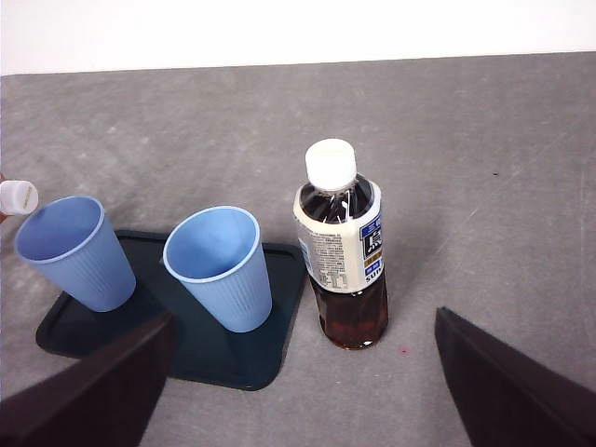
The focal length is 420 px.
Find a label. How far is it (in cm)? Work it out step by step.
Location: (342, 253)
Opposite edges: (300, 245), (381, 234)
Apparent span = sqrt((381 - 300)^2 + (245 - 234)^2) = 82 px
True span: about 5.7 cm
Depth = focal length * true span / apparent span = 420 * 5.7 / 82 = 29.2 cm
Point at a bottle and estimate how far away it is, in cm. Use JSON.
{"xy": [338, 204], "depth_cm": 26.4}
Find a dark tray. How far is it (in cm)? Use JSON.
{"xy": [216, 356], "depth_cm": 39.6}
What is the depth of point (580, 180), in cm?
47.9
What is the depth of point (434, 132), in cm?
57.2
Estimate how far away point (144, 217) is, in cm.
54.2
